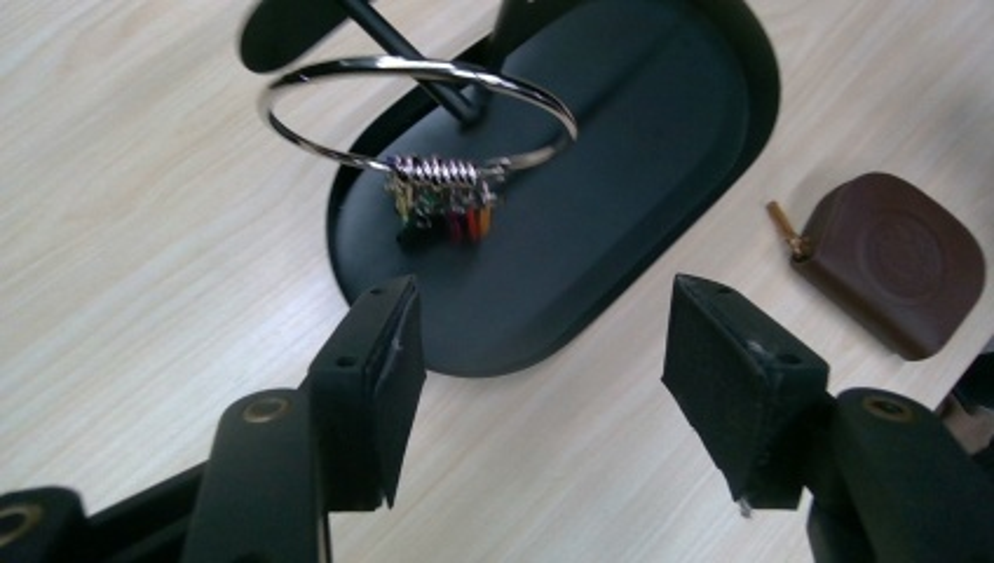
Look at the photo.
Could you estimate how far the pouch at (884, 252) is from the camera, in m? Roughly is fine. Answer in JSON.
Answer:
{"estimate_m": 0.30}
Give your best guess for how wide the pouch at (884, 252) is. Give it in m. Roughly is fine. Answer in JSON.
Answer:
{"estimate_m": 0.11}
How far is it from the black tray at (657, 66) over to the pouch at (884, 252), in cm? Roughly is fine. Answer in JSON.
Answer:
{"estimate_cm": 18}
